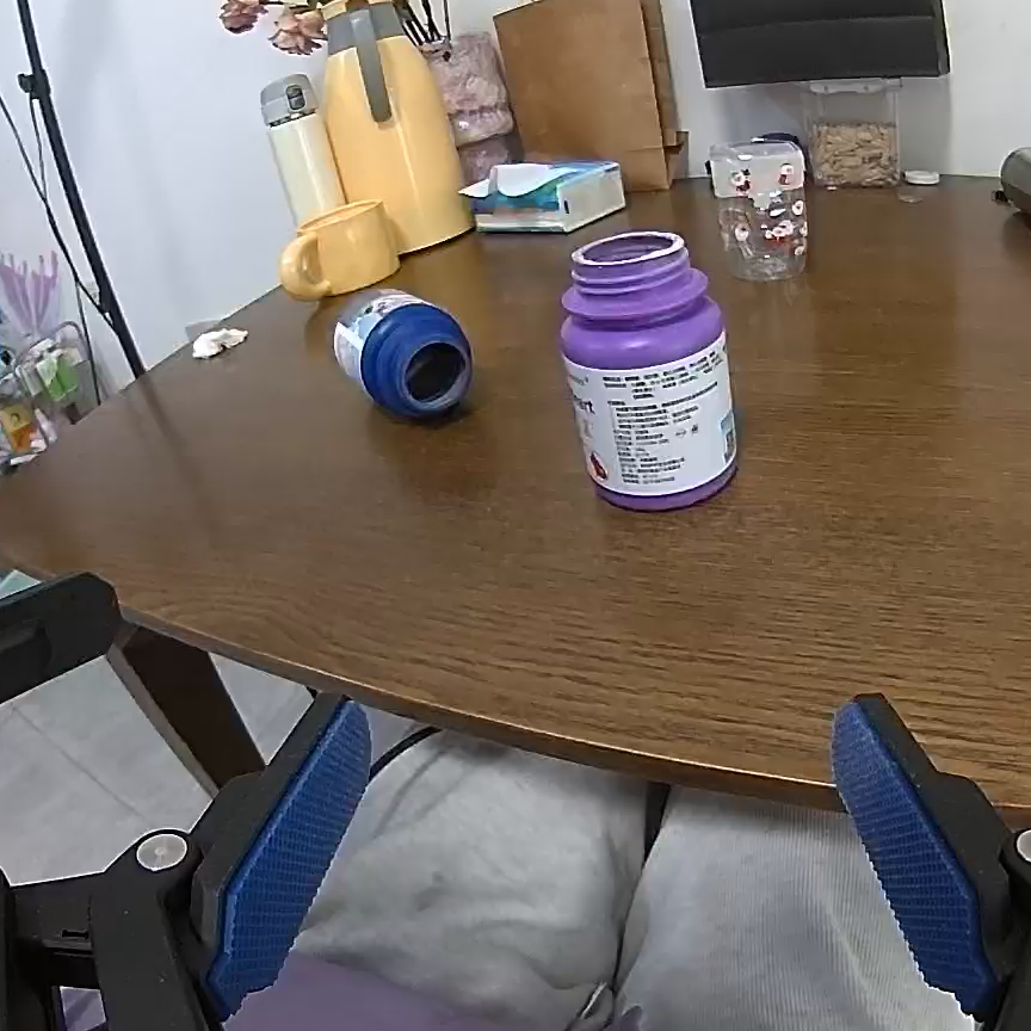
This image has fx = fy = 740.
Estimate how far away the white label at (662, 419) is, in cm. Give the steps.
Actual size ≈ 5.9 cm
Edge pixels: (580, 434), (731, 408)
Size in the image = √((731 - 580)² + (434 - 408)²) = 153 px
Depth = focal length × actual size / size in the image = 740 × 5.9 / 153 = 28.5 cm
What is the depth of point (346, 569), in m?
0.30
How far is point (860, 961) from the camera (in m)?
0.19
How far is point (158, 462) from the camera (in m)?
0.44
